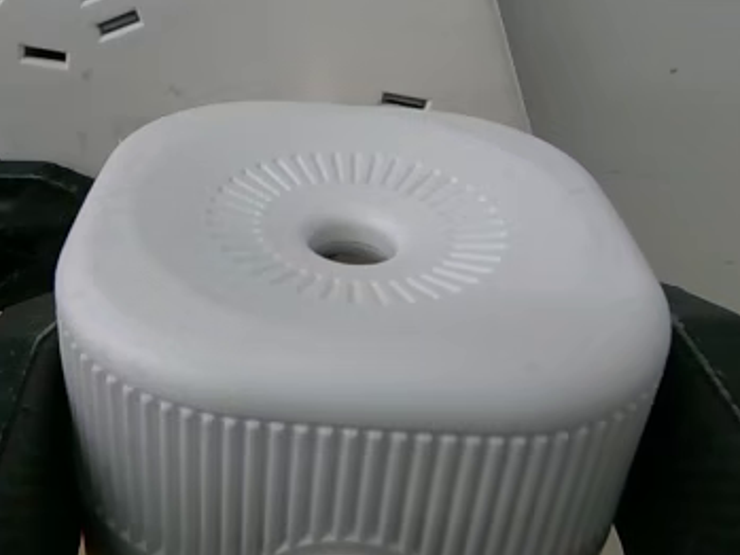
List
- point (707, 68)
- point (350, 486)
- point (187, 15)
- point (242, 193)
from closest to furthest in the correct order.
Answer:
1. point (350, 486)
2. point (242, 193)
3. point (187, 15)
4. point (707, 68)

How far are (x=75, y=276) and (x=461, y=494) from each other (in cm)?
3.7

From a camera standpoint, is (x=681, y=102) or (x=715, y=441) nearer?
(x=715, y=441)

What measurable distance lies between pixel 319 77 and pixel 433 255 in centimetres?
5.4

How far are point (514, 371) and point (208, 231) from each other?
0.03 m

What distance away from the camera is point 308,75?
12.5 cm

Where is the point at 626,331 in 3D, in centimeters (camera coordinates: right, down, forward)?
(2.1, 0.4, 7.3)

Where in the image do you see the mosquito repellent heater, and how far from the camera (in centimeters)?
(348, 344), 6.6 centimeters

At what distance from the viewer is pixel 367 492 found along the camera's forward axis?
2.60 inches

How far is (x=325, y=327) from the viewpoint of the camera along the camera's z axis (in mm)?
68

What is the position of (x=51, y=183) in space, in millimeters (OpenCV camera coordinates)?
(-50, -15, 124)

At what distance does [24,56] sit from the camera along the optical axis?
0.12m

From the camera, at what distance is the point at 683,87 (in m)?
0.16

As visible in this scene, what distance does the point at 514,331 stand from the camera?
0.07 m

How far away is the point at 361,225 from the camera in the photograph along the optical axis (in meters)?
0.09

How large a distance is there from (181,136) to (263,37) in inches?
1.38

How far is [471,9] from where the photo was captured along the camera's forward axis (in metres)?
0.12

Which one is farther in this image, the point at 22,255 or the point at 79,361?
the point at 22,255
